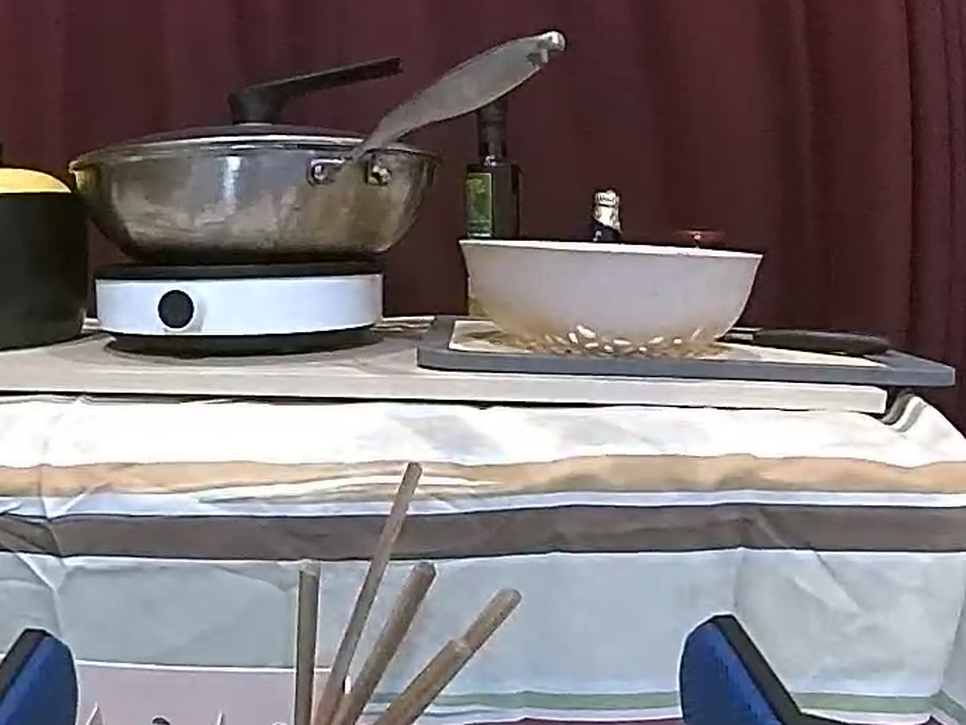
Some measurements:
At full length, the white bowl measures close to 205 millimetres.
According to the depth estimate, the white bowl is 584 millimetres from the camera.
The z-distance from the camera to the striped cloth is 477 millimetres.
